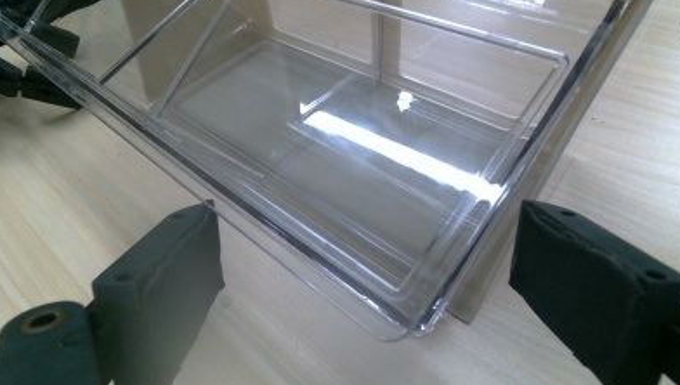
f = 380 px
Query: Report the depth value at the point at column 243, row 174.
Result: From where the picture was taken, the point at column 243, row 174 is about 9.5 in away.
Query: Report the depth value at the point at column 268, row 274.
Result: From where the picture was taken, the point at column 268, row 274 is about 7.5 in away.
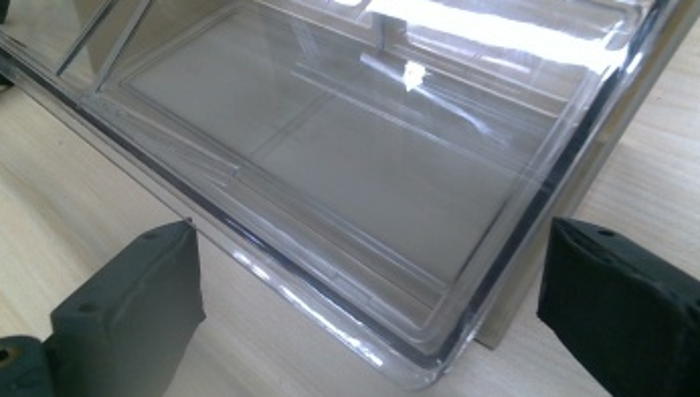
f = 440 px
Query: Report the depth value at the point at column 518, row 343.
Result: From where the picture was taken, the point at column 518, row 343 is about 6.3 in away.
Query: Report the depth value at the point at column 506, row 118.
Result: From where the picture was taken, the point at column 506, row 118 is about 9.0 in away.
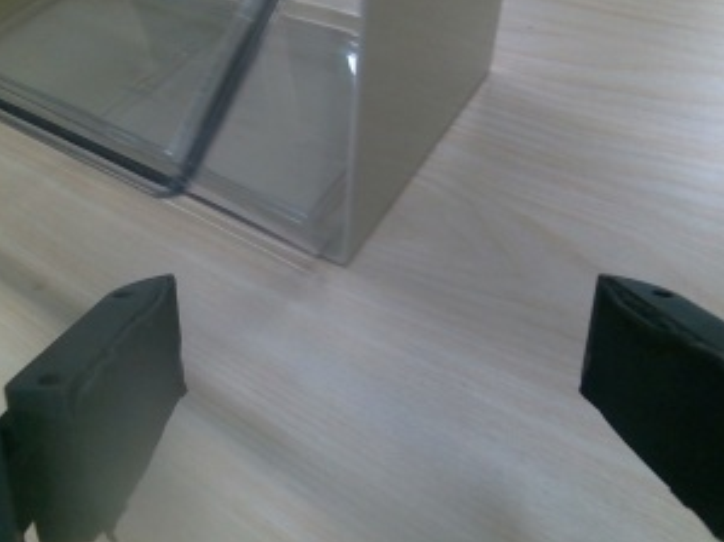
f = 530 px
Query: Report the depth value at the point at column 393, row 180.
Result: From where the picture was taken, the point at column 393, row 180 is about 7.7 in away.
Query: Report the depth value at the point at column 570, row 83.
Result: From where the picture was taken, the point at column 570, row 83 is about 9.4 in away.
